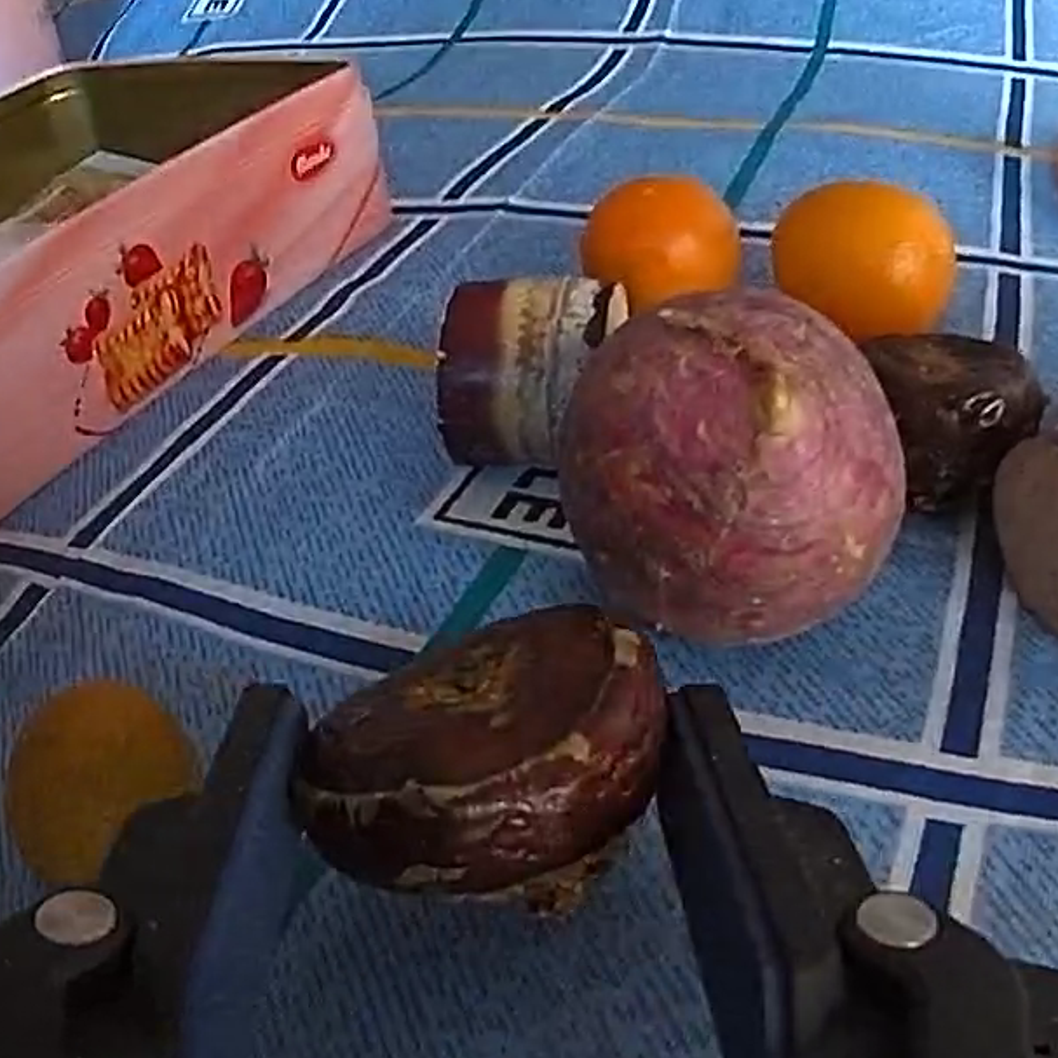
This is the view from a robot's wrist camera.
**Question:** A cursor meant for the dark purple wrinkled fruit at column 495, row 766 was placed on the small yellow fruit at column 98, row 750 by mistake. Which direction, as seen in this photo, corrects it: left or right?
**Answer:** right

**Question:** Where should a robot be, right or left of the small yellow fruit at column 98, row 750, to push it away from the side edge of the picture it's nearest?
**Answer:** left

